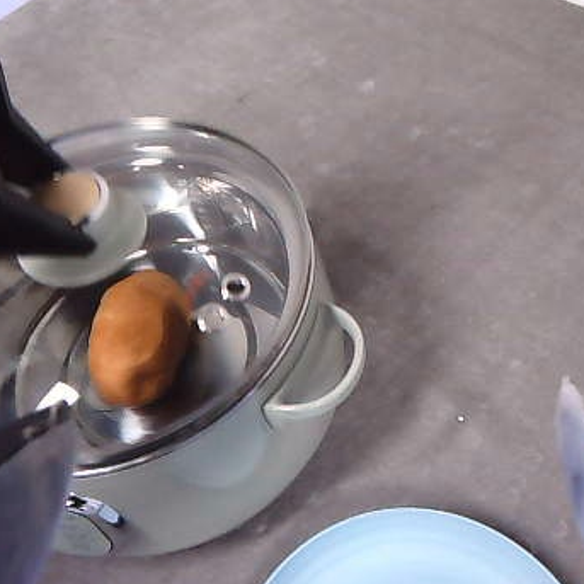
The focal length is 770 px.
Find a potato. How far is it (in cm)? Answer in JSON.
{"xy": [138, 337], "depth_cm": 45.8}
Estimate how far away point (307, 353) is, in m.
0.42
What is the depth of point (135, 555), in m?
0.44
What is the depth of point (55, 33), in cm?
84.2
